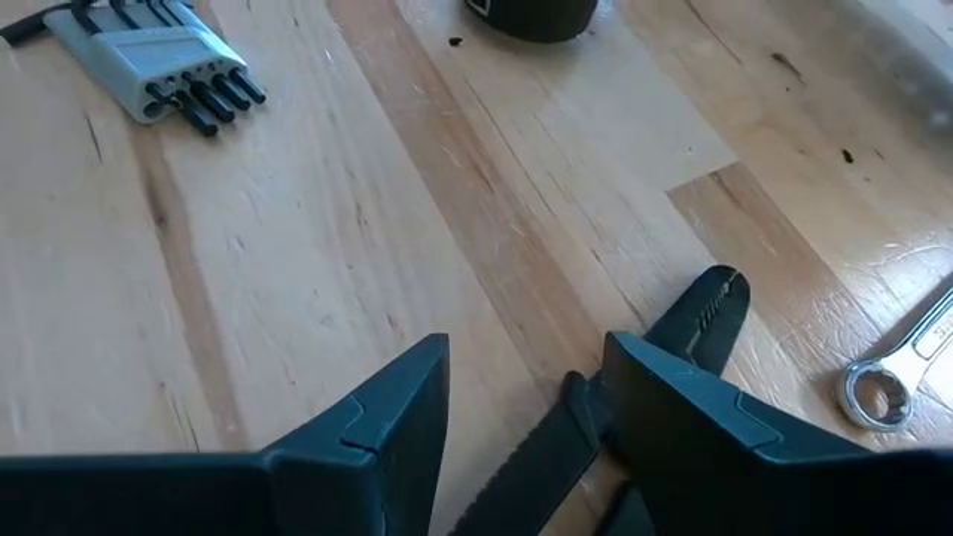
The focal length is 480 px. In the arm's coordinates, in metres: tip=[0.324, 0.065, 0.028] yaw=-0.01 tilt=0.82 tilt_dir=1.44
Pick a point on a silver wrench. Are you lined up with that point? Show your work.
Silver wrench: at (898, 369)
Spot straight below the gripper: (502, 390)
Offset right in the picture ≈ 0.138 m
Offset up in the picture ≈ 0.009 m
Picture right, in the arm's axes = (cos(yaw), sin(yaw)) = (cos(-0.01), sin(-0.01)) = (1.000, -0.010)
Picture up, in the arm's axes = (-sin(yaw), cos(yaw)) = (0.010, 1.000)
Move = offset right * picture right + offset up * picture up = 0.138 * (1.000, -0.010) + 0.009 * (0.010, 1.000) = (0.138, 0.008) m
Goal = tip + move = (0.324, 0.065) + (0.138, 0.008) = (0.462, 0.073) m
Distance to move = sqrt(0.138^2 + 0.008^2) = 0.138 m
Lined up (within 0.02 m)? 0.138 >= 0.02, so no
